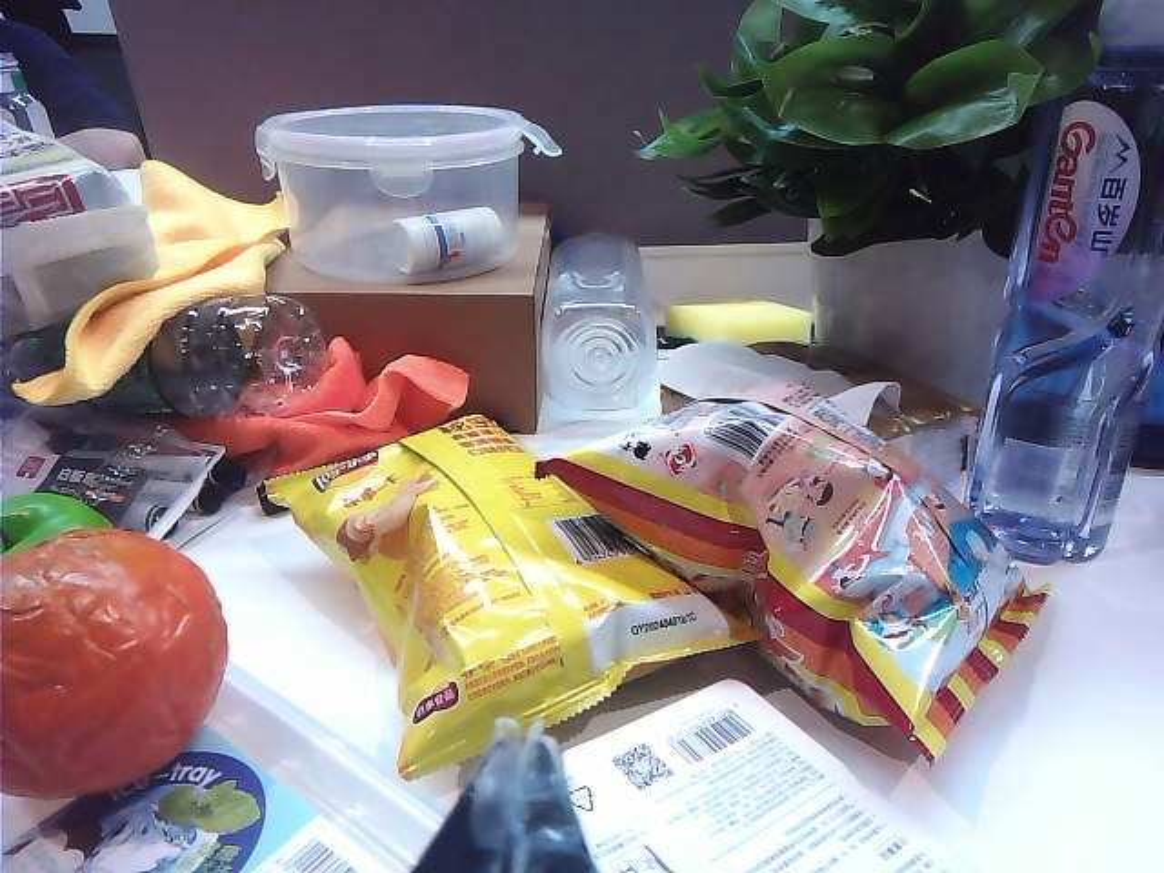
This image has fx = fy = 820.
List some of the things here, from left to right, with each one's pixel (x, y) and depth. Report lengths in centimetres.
1. clear water bottle: [19, 106], 126.3 cm
2. clear plastic container: [73, 231], 41.2 cm
3. red tomato: [113, 642], 21.8 cm
4. yellow cloth: [210, 244], 49.1 cm
5. clear water bottle: [237, 355], 43.1 cm
6. clear plastic container: [330, 806], 23.8 cm
7. red cloth: [344, 415], 45.4 cm
8. clear plastic container: [406, 193], 46.4 cm
9. brown cardboard box: [486, 324], 48.2 cm
10. yellow snack bag: [493, 590], 28.8 cm
11. clear water bottle: [599, 335], 51.0 cm
12. white label card: [715, 779], 25.5 cm
13. yellow sponge: [744, 321], 59.1 cm
14. red striped snack bag: [864, 579], 27.9 cm
15. green potted plant: [872, 122], 33.0 cm
16. clear water bottle: [1077, 350], 33.9 cm

